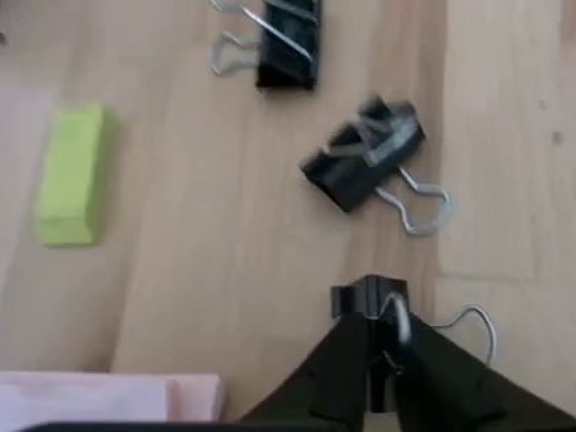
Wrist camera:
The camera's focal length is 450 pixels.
i need the depth for the small black binder clip
Tell me briefly. Around 11.8 cm.
How wide is the yellow-green block, so I know how far to open the claw? Tell me briefly. Around 2.3 cm across.
What length does the yellow-green block have? Tell me briefly. I make the yellow-green block about 4.8 cm.
How far from the camera would you say the yellow-green block is? Tell me briefly. Depth: 14.7 cm.
